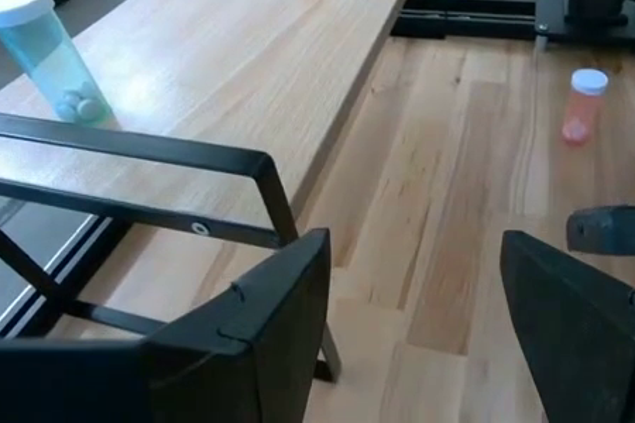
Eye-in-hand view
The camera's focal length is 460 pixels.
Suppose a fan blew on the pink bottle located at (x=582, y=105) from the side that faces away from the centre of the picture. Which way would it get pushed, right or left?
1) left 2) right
1

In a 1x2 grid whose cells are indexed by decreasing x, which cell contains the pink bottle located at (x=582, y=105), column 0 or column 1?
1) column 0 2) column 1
1

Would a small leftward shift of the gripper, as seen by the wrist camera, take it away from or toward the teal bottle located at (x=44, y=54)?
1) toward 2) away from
1

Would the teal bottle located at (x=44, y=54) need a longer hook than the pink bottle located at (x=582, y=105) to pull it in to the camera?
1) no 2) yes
1

